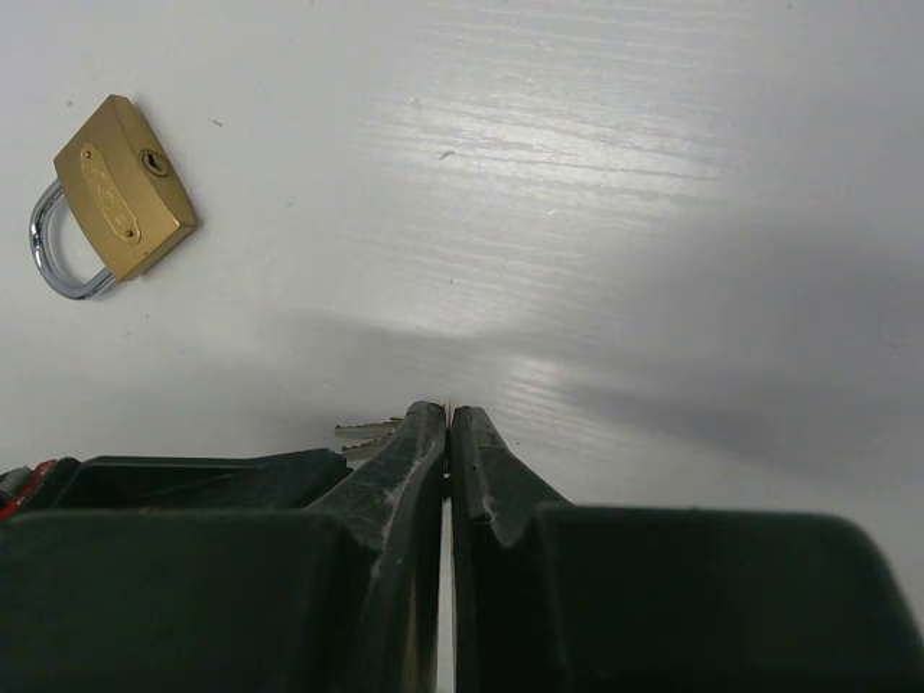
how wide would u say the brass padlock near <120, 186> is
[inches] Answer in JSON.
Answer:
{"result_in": 2.7}
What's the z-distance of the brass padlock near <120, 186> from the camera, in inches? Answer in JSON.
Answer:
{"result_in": 9.7}
